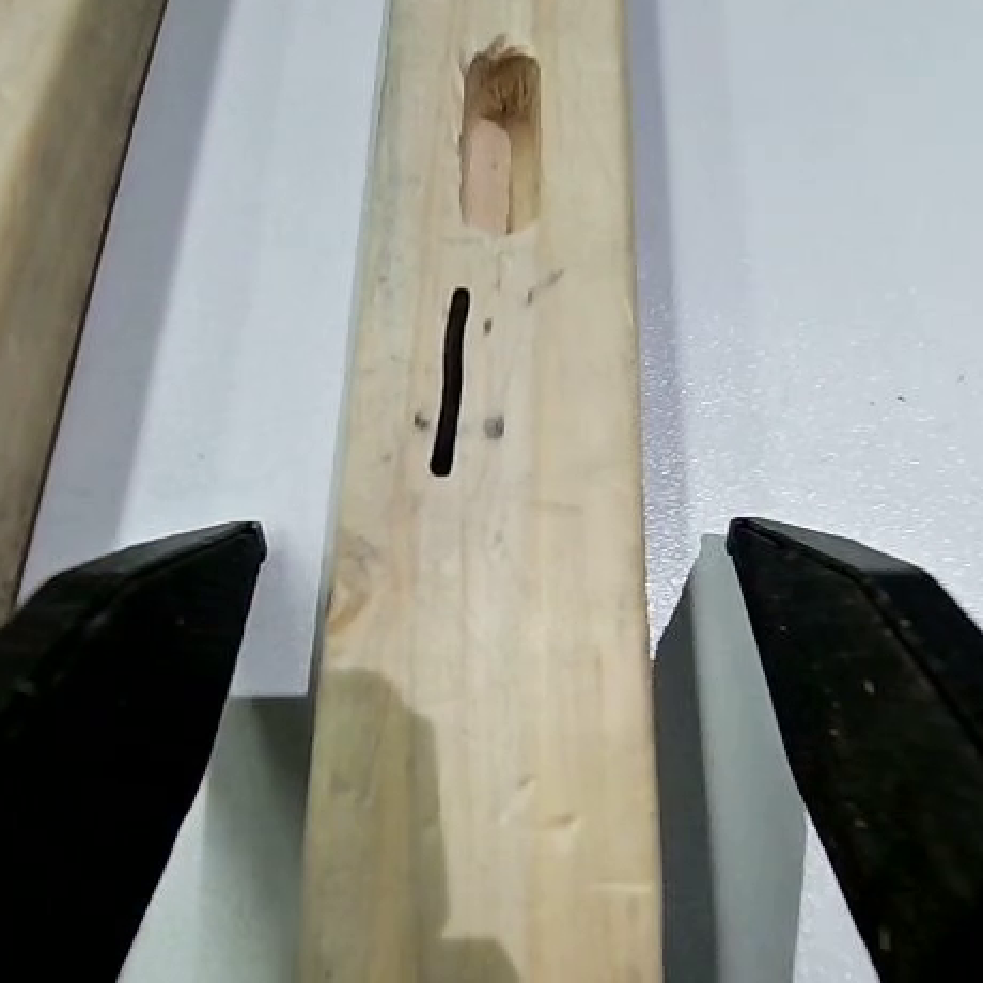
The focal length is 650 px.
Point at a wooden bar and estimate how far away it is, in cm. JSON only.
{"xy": [484, 813], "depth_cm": 7.2}
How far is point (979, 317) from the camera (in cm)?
11.6
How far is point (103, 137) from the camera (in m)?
0.12
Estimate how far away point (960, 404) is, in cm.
11.2
